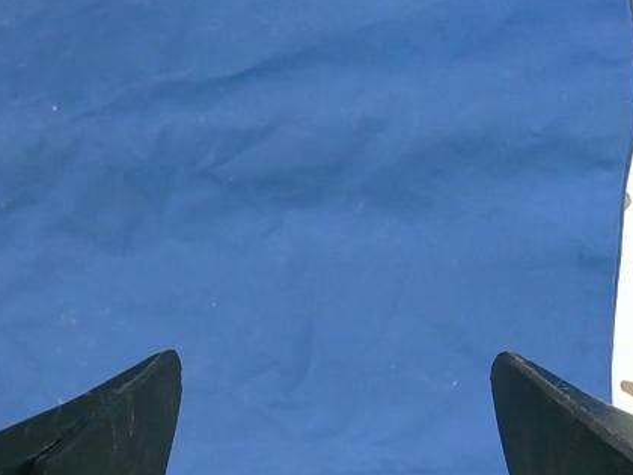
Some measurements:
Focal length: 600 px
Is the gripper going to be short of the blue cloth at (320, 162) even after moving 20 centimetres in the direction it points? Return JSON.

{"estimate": false}

